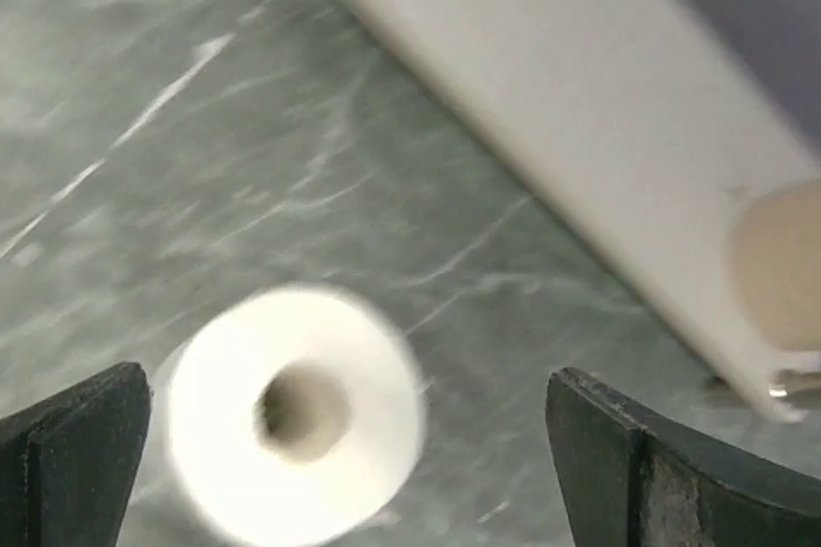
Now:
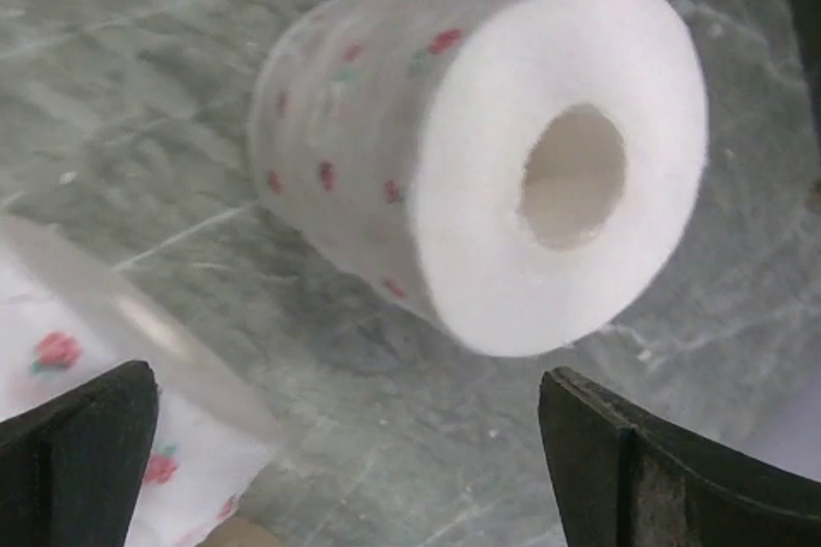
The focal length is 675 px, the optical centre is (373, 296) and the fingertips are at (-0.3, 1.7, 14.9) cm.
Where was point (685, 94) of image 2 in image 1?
[374, 342]
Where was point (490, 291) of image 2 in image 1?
[250, 498]
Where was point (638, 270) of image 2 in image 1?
[390, 470]
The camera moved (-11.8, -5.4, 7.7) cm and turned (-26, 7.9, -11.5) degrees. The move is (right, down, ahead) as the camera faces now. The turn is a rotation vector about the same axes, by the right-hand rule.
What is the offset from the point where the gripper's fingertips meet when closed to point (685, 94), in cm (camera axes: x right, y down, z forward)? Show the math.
Same point in image 1: (374, 342)
Lens distortion: small
Without the rotation = (374, 342) rotated by (26, -7.9, 11.5) degrees = (299, 11)
Disparity in x = 299 − 685 = -386 px
Pixels from centre = 299 − 373 = -74 px
Depth = (focal length × move right − pixels from centre × move ahead) / disparity = (675 × (-11.8) − (-74) × 7.7) / (-386) = (-7965 − (-569.8)) / (-386) = -7395.2 / (-386) = 19.2 cm
Right of the camera = (x − centre x) × depth / focal length = (685 − 373) × 19.2 / 675 = 8.9 cm
Down from the camera = (y − centre y) × depth / focal length = (94 − 296) × 19.2 / 675 = -5.7 cm
From the fingertips = (right, down, depth) − fingertips = (8.9, -5.7, 19.2) − (-0.3, 1.7, 14.9) = (9.2, -7.4, 4.3) cm
Would closing now pinch that exact spot? no
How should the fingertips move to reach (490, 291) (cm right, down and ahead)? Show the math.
Same point in image 1: (250, 498)
Lens distortion: small
Without the rotation = (250, 498) rotated by (26, -7.9, 11.5) degrees = (146, 149)
Disparity in x = 146 − 490 = -344 px
Pixels from centre = 146 − 373 = -227 px
Depth = (focal length × move right − pixels from centre × move ahead) / disparity = (675 × (-11.8) − (-227) × 7.7) / (-344) = (-7965 − (-1747.9)) / (-344) = -6217.1 / (-344) = 18.1 cm
Right of the camera = (x − centre x) × depth / focal length = (490 − 373) × 18.1 / 675 = 3.1 cm
Down from the camera = (y − centre y) × depth / focal length = (291 − 296) × 18.1 / 675 = -0.1 cm
From the fingertips = (right, down, depth) − fingertips = (3.1, -0.1, 18.1) − (-0.3, 1.7, 14.9) = (3.4, -1.8, 3.2) cm
Would closing now pinch that exact spot? no
